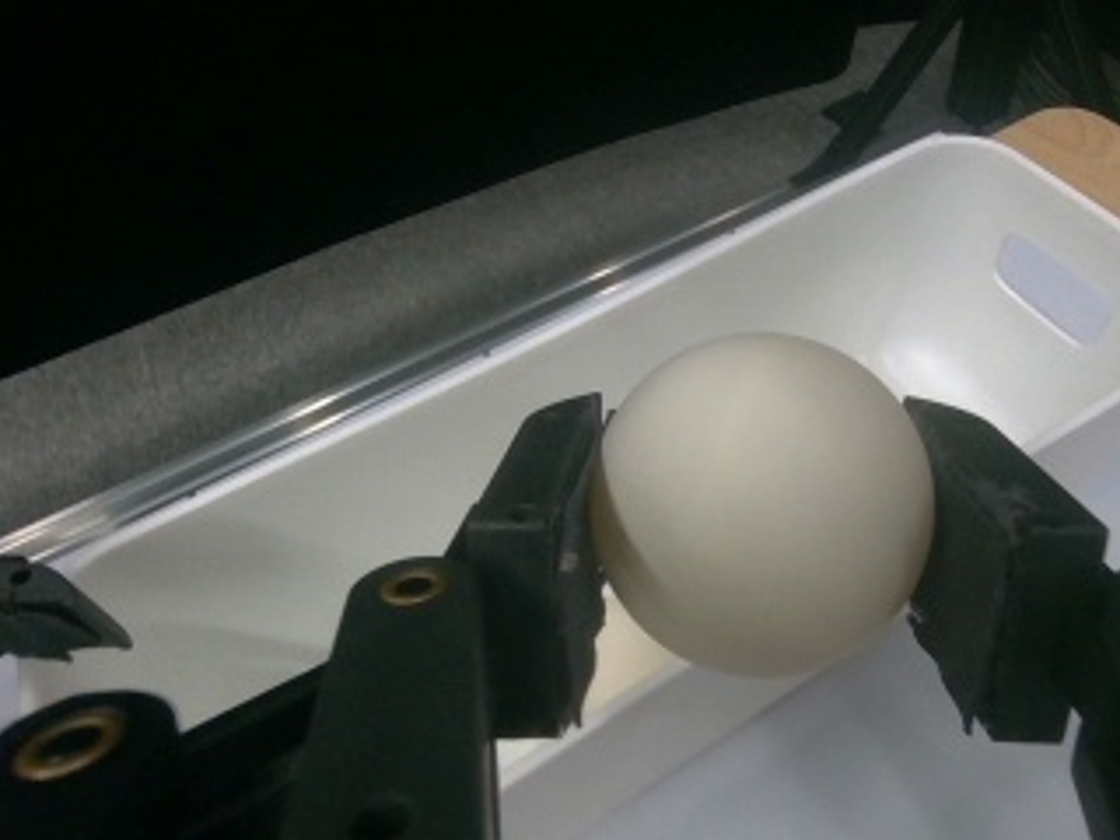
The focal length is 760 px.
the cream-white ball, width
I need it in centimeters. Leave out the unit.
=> 3.9
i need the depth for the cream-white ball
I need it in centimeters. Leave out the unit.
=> 8.3
